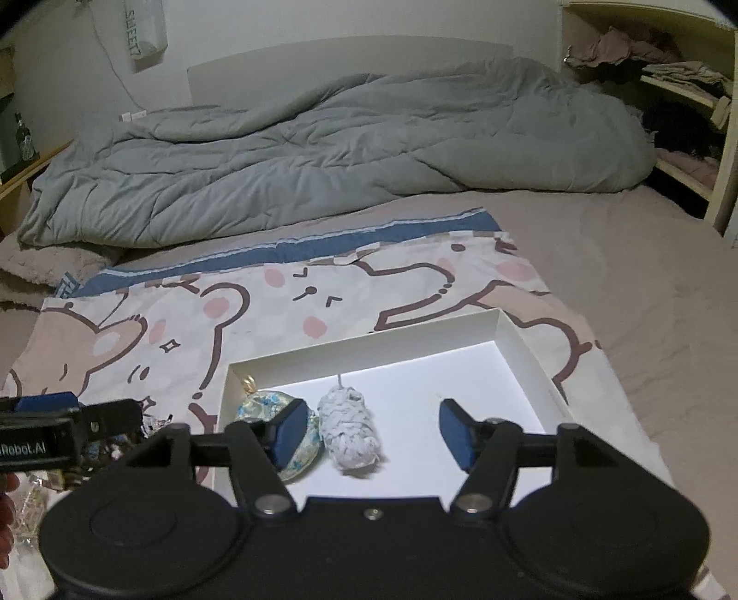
Guess how far pixel 433,247 is from the lens.
Answer:
about 54.7 cm
Guess how far pixel 413,113 is from the lens.
Answer:
about 82.6 cm
Guess how far pixel 616,339 is from the lens.
Answer:
about 40.2 cm
Guess how far pixel 98,412 is from the lens.
Answer:
about 12.7 cm
Guess how far pixel 125,397 is from the lens.
Answer:
about 36.8 cm
Guess how far pixel 641,418 is from the lens.
Answer:
about 31.2 cm
Distance of pixel 328,572 from the lens?
Answer:
about 4.0 cm
How far is pixel 98,412 away from pixel 433,247?
Answer:
about 50.9 cm
